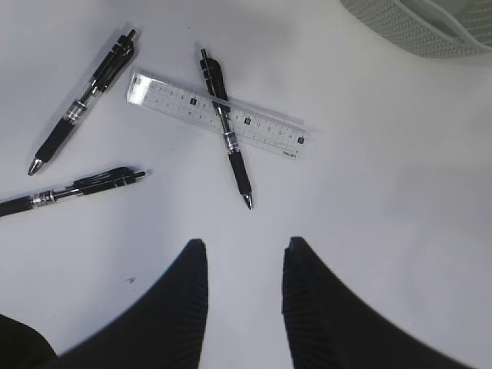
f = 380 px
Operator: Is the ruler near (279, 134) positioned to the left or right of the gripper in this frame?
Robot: Right
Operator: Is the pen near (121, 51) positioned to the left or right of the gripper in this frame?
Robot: Left
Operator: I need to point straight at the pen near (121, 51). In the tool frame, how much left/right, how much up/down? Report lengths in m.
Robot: Left 0.096 m and up 0.032 m
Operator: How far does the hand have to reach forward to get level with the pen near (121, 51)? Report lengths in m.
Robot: About 0.229 m
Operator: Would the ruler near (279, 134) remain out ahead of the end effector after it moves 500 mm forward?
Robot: No
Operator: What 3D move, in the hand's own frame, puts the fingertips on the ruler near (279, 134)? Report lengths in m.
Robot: Right 0.036 m, down 0.036 m and forward 0.217 m
